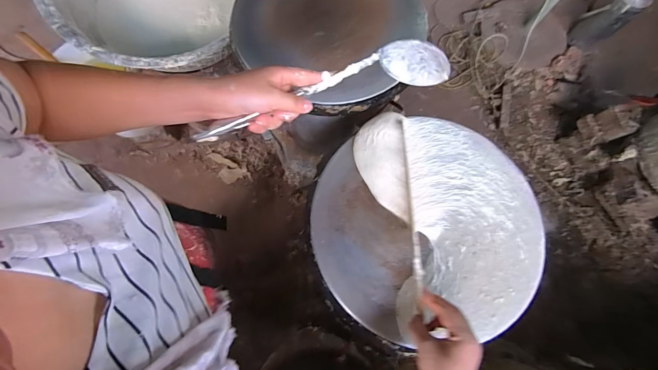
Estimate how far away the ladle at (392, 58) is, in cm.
41.1
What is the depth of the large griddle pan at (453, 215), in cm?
51.6
